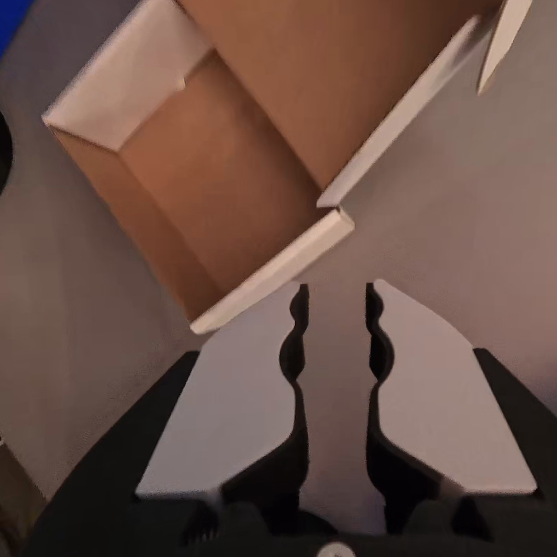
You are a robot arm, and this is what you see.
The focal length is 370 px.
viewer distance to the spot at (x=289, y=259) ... 19.5 cm
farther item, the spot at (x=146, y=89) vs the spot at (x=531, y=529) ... The spot at (x=146, y=89)
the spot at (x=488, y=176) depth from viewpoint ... 20.5 cm
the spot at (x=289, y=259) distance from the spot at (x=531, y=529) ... 15.7 cm
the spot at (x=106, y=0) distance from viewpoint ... 29.8 cm
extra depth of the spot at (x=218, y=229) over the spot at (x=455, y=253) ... 5.7 cm
